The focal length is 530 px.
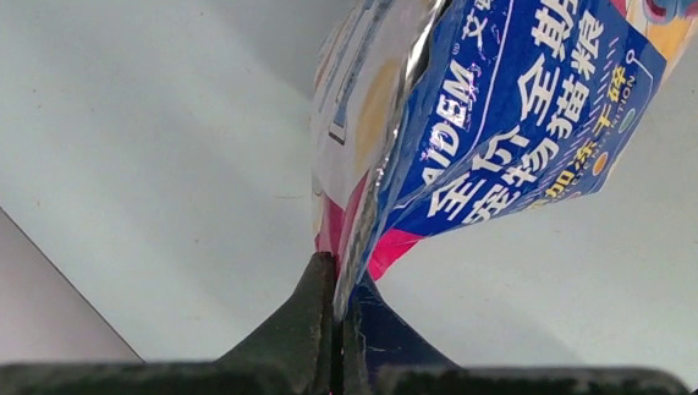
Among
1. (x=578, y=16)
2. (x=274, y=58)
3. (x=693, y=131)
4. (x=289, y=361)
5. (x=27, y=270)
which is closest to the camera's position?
(x=289, y=361)

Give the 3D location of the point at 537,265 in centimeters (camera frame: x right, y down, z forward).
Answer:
(13.8, 5.1, 38.7)

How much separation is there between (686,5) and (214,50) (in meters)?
0.353

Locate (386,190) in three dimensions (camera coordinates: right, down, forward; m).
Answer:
(0.008, -0.002, 0.117)

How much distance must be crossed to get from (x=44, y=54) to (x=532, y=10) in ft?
1.712

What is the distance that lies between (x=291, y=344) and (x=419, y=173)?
6.8 centimetres

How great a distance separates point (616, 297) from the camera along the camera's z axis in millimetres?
371

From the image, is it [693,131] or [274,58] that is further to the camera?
[274,58]

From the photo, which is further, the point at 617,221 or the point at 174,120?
the point at 174,120

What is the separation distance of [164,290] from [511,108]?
1.423ft

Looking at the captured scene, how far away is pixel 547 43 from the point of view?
0.155 metres

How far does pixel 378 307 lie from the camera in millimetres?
102

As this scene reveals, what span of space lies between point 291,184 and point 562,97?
0.988ft

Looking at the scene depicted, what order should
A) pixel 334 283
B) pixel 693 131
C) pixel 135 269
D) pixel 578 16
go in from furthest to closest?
pixel 135 269, pixel 693 131, pixel 578 16, pixel 334 283

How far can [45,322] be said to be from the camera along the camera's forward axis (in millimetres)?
529

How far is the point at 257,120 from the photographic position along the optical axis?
1.474 ft

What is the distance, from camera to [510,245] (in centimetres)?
39.1

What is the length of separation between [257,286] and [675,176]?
336 mm

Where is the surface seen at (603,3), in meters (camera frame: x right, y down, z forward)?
(0.082, -0.063, 0.170)

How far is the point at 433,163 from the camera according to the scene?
13.9 cm

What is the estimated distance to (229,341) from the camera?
486mm

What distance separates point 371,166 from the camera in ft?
0.390

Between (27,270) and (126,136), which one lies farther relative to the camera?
(27,270)
